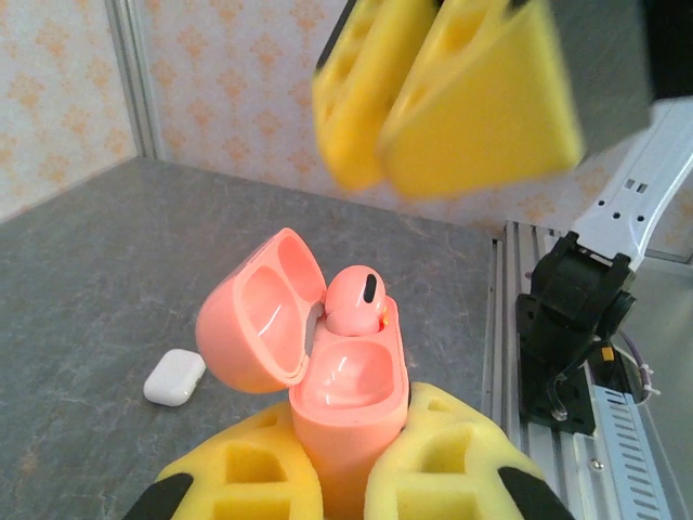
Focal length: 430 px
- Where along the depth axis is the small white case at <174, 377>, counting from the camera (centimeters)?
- About 40.3 centimeters.
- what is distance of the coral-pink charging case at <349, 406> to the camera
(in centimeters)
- About 7.7 centimeters.
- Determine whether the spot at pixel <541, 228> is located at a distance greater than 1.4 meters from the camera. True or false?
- False.
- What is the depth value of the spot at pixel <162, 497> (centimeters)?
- About 5.8 centimeters.
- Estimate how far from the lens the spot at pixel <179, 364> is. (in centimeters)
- About 41.7 centimeters.
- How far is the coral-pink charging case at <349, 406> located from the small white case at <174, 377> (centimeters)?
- About 37.3 centimeters.
